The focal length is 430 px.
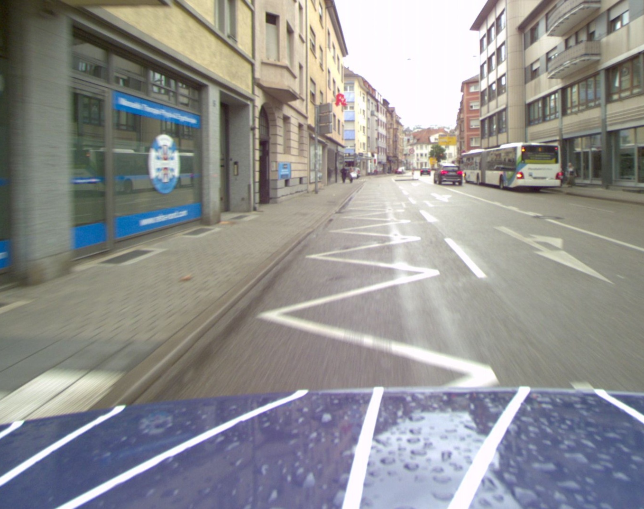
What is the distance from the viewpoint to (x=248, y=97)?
1279 centimetres

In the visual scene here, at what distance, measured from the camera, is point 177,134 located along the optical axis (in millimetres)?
10791

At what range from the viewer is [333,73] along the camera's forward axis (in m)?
34.7

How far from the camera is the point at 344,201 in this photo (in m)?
19.2

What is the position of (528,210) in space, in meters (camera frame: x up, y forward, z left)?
(1.40, 13.68, -6.92)

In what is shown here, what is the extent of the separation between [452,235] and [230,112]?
317 inches

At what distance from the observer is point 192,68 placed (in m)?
9.11

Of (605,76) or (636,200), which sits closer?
(636,200)

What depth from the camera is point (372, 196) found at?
23.3 meters

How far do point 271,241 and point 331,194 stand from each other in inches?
590

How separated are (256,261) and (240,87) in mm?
7058

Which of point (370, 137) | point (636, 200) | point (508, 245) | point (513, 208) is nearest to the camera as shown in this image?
point (508, 245)

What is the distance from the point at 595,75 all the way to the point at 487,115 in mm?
20768

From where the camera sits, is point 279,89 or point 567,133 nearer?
point 279,89

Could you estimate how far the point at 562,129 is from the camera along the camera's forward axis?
27.3 metres

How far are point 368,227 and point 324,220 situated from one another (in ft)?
7.16

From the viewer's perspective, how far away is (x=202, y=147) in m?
10.4

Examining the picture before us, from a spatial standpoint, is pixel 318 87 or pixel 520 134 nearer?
pixel 318 87

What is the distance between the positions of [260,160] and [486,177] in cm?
2137

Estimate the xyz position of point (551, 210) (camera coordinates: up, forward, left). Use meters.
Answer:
(1.44, 13.92, -7.90)

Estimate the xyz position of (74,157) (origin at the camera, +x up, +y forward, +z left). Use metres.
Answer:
(1.41, 6.49, 3.46)

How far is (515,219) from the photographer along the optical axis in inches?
462

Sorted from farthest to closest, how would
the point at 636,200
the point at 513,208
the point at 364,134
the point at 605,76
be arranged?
the point at 364,134 → the point at 605,76 → the point at 636,200 → the point at 513,208
